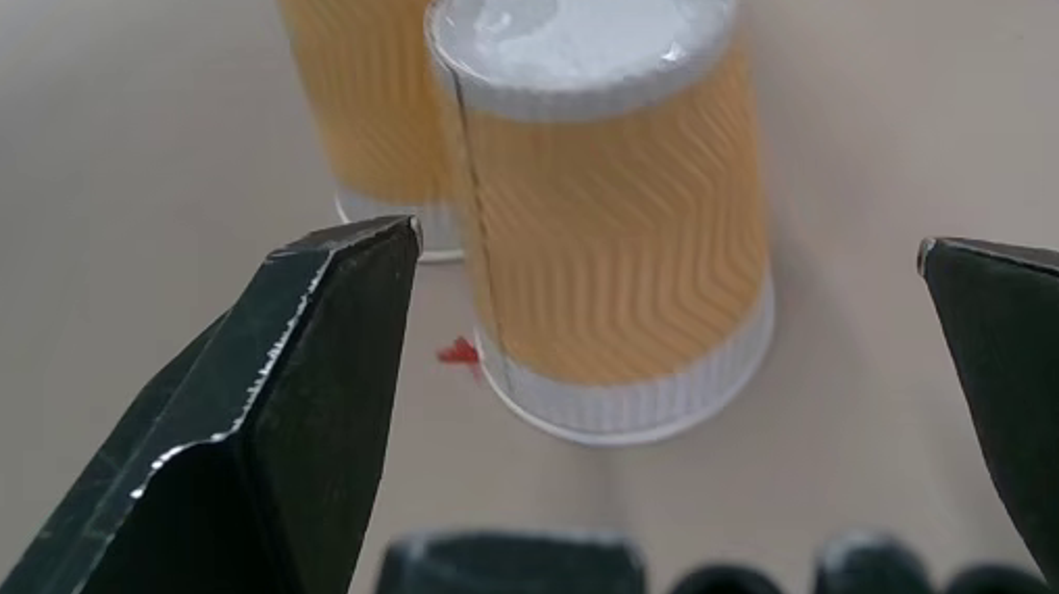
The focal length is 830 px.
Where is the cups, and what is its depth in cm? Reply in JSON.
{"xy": [607, 194], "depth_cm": 14.2}
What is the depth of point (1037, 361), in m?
0.079
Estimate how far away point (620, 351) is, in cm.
16.5
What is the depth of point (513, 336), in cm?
17.3
